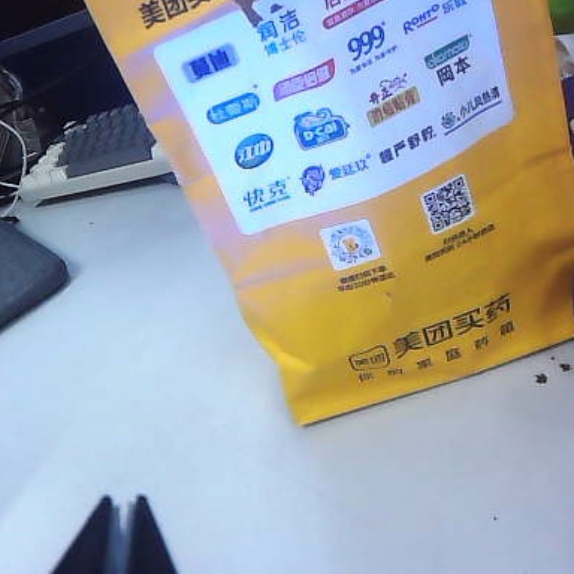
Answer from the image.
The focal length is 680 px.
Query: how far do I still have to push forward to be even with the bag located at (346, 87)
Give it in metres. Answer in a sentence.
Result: Along the tool axis, the bag located at (346, 87) sits beyond the tool tip by 0.175 m.
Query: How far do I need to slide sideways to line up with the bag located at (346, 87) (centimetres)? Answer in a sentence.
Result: Measured left/right from the fingertips, the bag located at (346, 87) sits 6.2 cm right.
